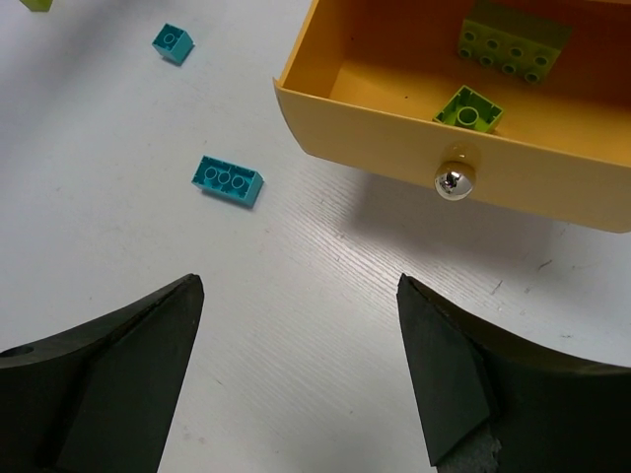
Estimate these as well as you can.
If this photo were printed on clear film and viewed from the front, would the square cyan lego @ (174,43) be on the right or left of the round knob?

left

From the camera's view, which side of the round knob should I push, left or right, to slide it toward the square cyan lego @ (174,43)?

right

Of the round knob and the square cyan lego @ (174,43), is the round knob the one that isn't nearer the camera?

no

